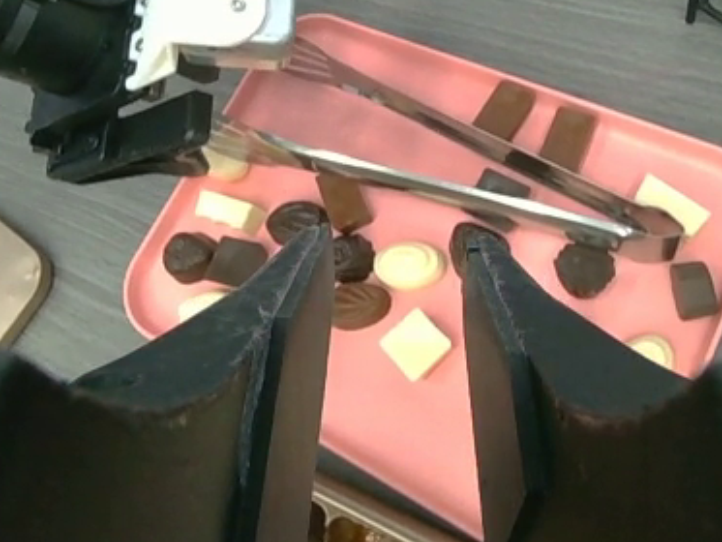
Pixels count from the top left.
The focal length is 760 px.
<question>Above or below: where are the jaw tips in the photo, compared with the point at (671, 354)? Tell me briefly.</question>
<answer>The jaw tips appear above the point at (671, 354) in the photo.</answer>
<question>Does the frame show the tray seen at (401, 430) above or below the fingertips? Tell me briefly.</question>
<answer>The tray seen at (401, 430) appears below the fingertips in the frame.</answer>
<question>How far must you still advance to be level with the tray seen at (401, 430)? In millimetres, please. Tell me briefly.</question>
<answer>About 55 millimetres along the axis.</answer>
